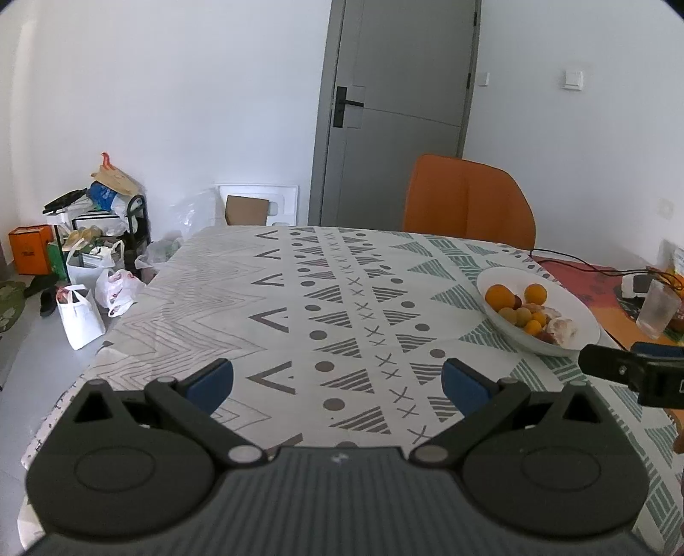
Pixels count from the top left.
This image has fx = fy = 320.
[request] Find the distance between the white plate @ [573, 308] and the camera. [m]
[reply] 0.397m.
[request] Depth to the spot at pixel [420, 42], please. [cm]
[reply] 136.8cm.
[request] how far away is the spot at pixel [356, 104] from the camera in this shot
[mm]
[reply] 1531mm.
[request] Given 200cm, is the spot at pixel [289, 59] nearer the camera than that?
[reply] Yes.
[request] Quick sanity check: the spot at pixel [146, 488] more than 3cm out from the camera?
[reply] Yes.
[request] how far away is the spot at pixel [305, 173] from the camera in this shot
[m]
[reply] 1.702m.
